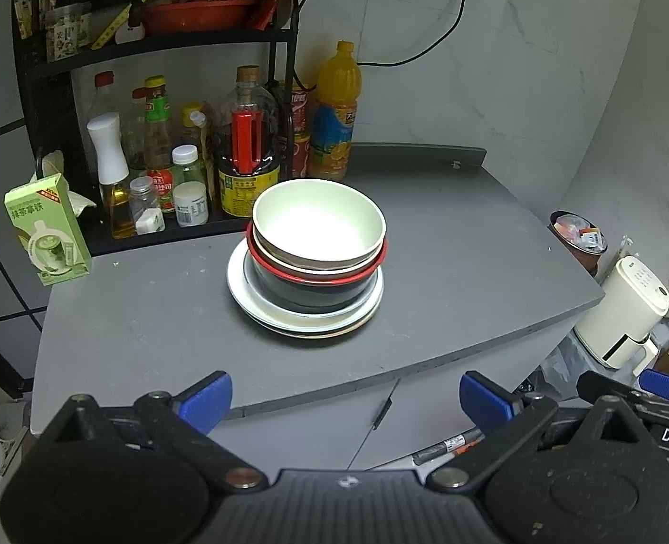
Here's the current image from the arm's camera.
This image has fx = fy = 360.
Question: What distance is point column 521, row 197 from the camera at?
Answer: 106.1 centimeters.

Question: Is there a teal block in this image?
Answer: No.

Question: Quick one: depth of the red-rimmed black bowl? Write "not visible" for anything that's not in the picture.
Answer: 37.3 centimeters.

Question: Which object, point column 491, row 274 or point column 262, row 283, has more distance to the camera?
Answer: Point column 491, row 274.

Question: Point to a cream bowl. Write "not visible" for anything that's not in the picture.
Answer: column 317, row 224

